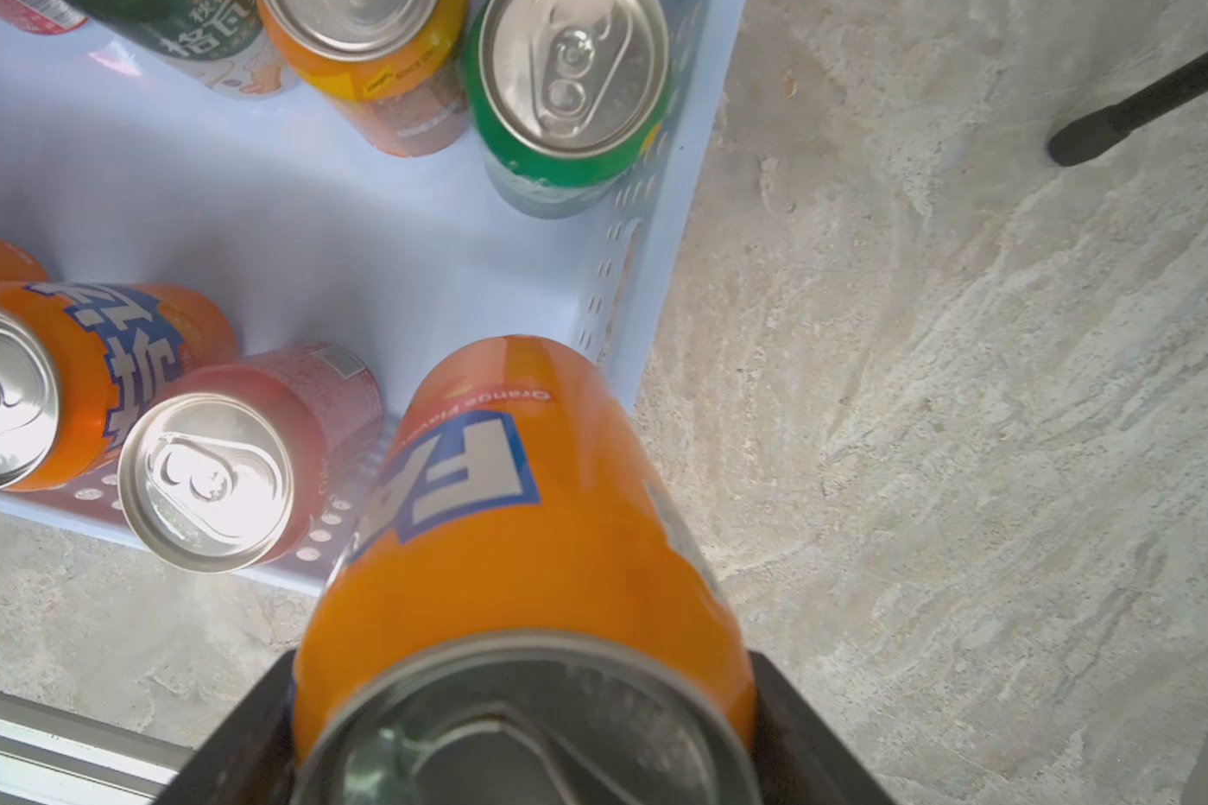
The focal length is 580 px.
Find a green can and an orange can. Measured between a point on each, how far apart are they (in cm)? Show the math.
Green can: pixel (569, 41), depth ≈ 16.9 cm
Orange can: pixel (22, 376), depth ≈ 18.0 cm
Offset in the image plane ≈ 19.1 cm
Depth offset = 18.0 - 16.9 = 1.1 cm
Straight-line distance = √(offset in the image plane² + depth offset²) = √(19.1² + 1.1²) = 19.1 cm
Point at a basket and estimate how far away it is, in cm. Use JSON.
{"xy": [51, 142], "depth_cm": 27.9}
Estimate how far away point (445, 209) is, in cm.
28.5
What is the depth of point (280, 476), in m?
0.184
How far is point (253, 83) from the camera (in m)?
0.250
